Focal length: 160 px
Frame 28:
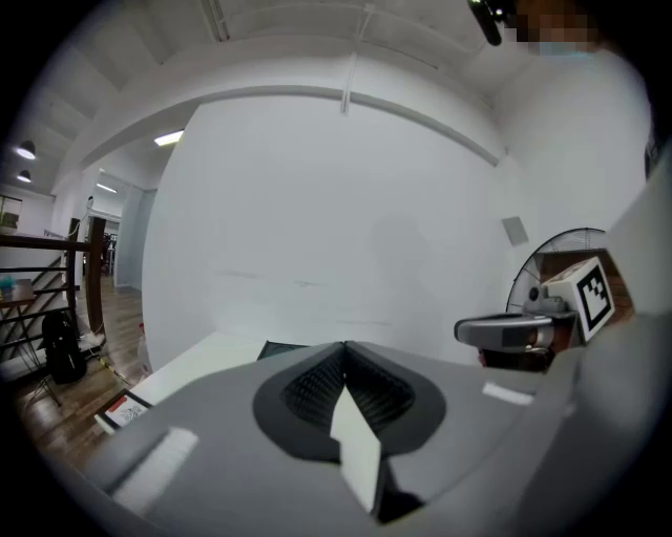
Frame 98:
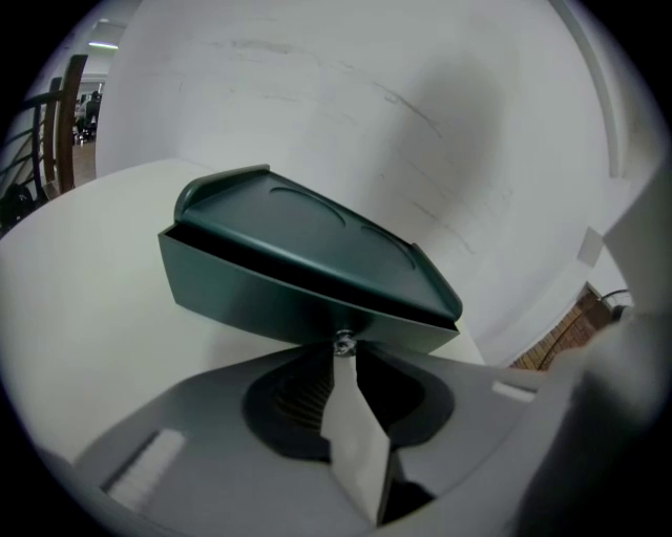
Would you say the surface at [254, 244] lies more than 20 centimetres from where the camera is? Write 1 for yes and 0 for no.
0
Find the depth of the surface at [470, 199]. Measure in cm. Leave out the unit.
29.5
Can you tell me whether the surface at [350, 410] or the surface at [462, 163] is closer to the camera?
surface at [350, 410]
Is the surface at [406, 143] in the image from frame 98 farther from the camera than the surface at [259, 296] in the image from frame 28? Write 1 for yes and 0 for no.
0
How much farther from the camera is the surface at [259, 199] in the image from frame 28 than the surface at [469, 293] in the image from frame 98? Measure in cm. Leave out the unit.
13.8
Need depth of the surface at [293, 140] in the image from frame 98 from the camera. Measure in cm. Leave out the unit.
24.1
